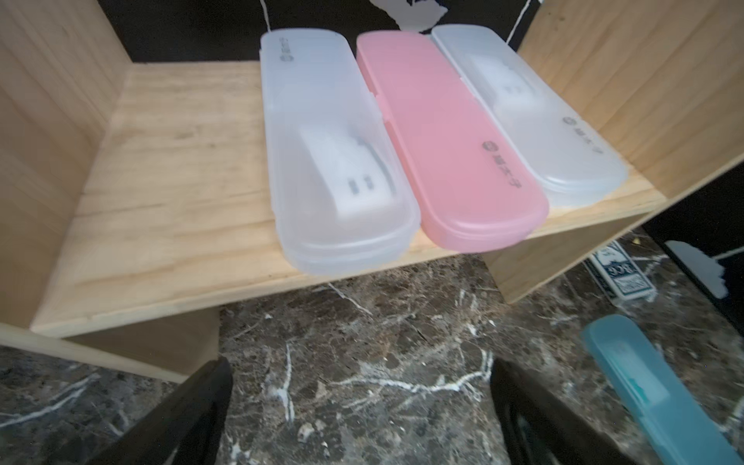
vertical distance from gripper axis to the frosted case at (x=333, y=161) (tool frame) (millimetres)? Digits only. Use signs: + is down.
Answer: -52
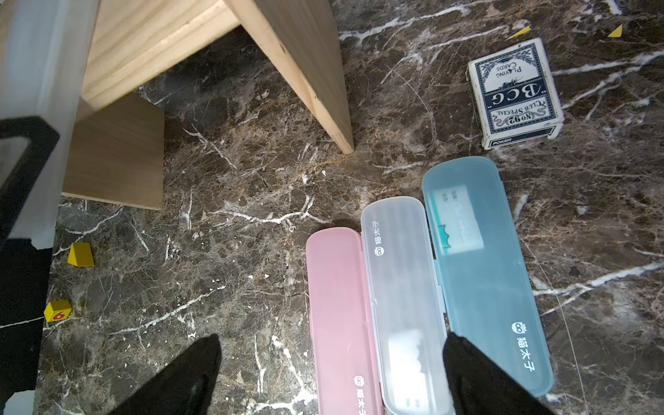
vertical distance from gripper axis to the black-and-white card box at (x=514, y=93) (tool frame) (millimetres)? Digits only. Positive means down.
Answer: -84
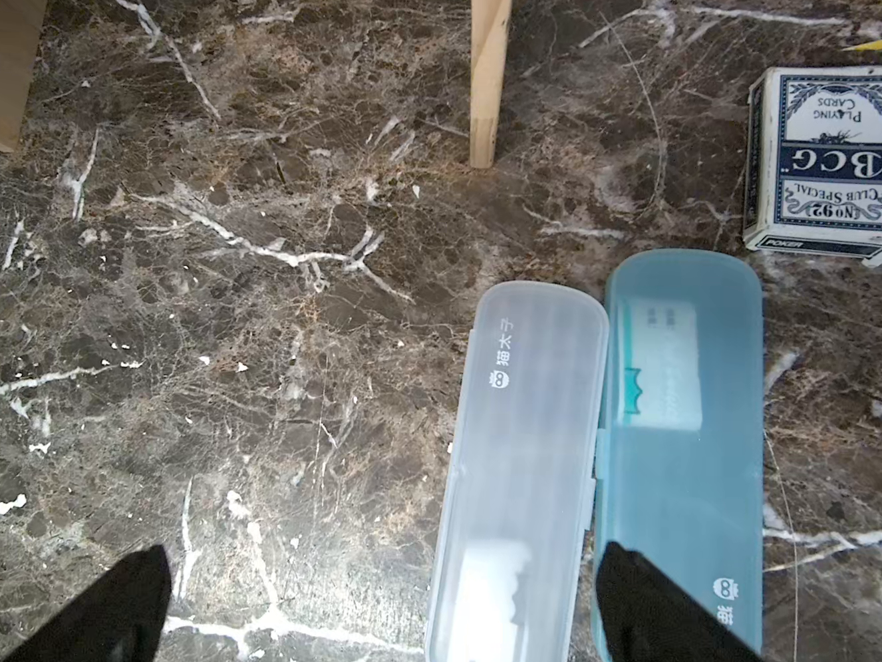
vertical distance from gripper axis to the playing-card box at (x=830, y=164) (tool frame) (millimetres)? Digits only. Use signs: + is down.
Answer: -48
